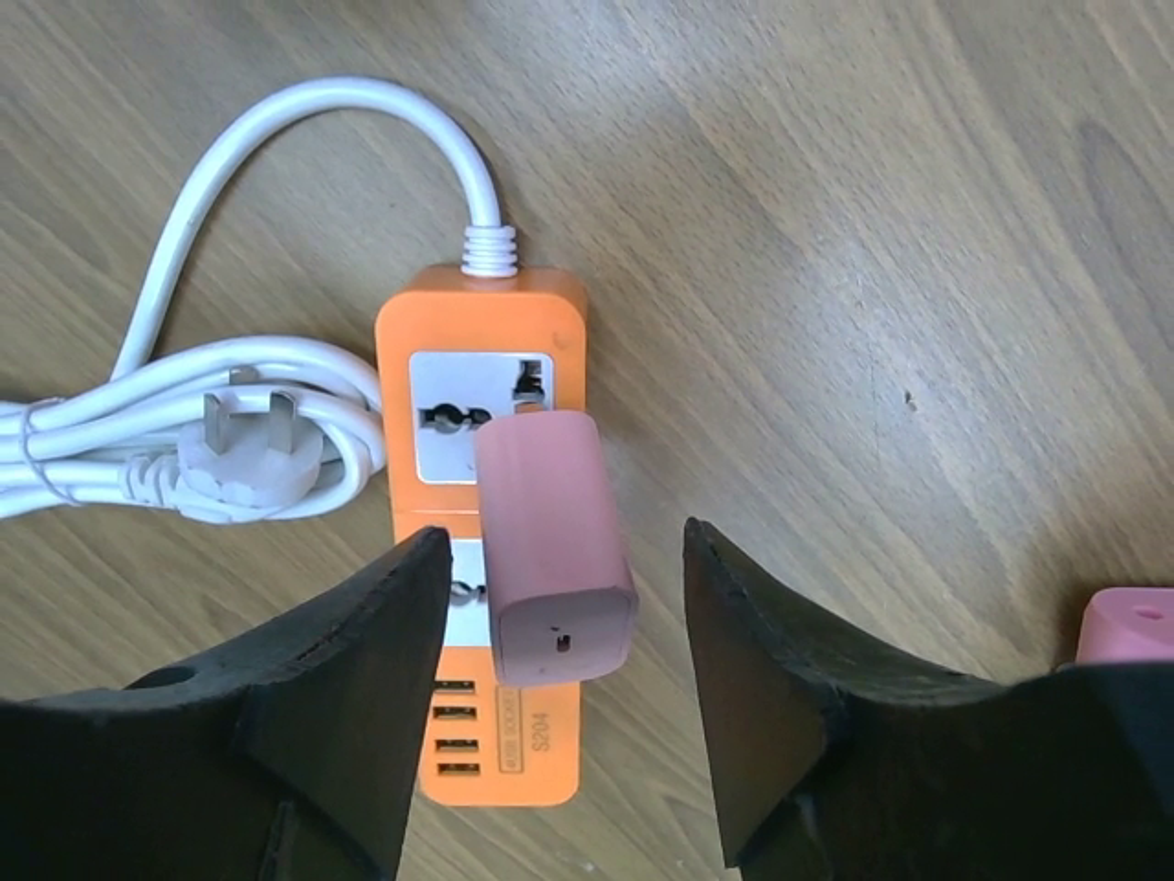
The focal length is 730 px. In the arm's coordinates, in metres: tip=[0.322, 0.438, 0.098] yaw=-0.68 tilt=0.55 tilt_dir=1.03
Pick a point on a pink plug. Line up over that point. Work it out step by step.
Pink plug: pixel (564, 604)
Going straight down, the gripper lands at: (565, 540)
Error right in the picture ≈ 0.002 m
Error up in the picture ≈ -0.005 m
Picture right, in the arm's axes = (cos(yaw), sin(yaw)) = (cos(-0.68), sin(-0.68)) = (0.778, -0.629)
Picture up, in the arm's axes = (-sin(yaw), cos(yaw)) = (0.629, 0.778)
Move = error right × picture right + error up × picture up = 0.002 × (0.778, -0.629) + (-0.005) × (0.629, 0.778) = (-0.002, -0.005) m
Goal = tip + move = (0.322, 0.438) + (-0.002, -0.005) = (0.320, 0.433) m
Distance to move = √((-0.002)² + (-0.005)²) = 0.005 m
Already lined up (within 0.02 m)? 0.005 < 0.02, so yes
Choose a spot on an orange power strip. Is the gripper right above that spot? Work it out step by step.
Orange power strip: pixel (474, 349)
Going straight down, the gripper lands at: (565, 540)
Error right in the picture ≈ -0.023 m
Error up in the picture ≈ 0.034 m
Picture right, in the arm's axes = (cos(yaw), sin(yaw)) = (cos(-0.68), sin(-0.68)) = (0.778, -0.629)
Picture up, in the arm's axes = (-sin(yaw), cos(yaw)) = (0.629, 0.778)
Move = error right × picture right + error up × picture up = -0.023 × (0.778, -0.629) + 0.034 × (0.629, 0.778) = (0.003, 0.041) m
Goal = tip + move = (0.322, 0.438) + (0.003, 0.041) = (0.325, 0.479) m
Distance to move = √(0.003² + 0.041²) = 0.041 m
Lined up (within 0.02 m)? 0.041 ≥ 0.02, so no
